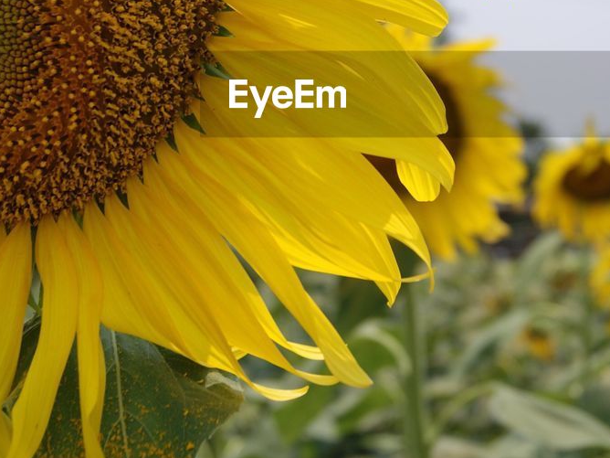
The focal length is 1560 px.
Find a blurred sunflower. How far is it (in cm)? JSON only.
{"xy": [468, 150], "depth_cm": 166.9}
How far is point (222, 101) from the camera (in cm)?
93.4
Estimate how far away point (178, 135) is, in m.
0.937
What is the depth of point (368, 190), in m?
0.907
